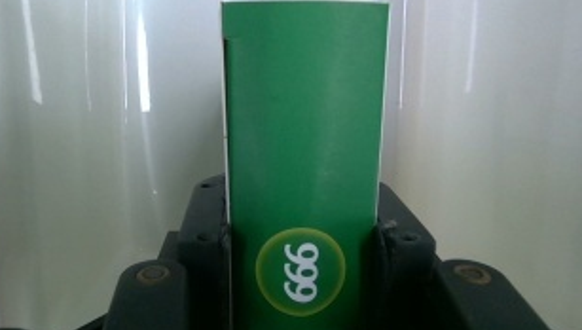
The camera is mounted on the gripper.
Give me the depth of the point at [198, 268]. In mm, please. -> 76 millimetres.
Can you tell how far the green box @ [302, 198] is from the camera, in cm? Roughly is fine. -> It's 8 centimetres away.
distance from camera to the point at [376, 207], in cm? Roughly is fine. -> Close to 8 centimetres.
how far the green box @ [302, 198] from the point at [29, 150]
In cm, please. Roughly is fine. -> Around 18 centimetres.
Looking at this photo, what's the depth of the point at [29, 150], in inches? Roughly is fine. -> It's roughly 8 inches from the lens.
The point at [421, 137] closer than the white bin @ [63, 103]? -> no
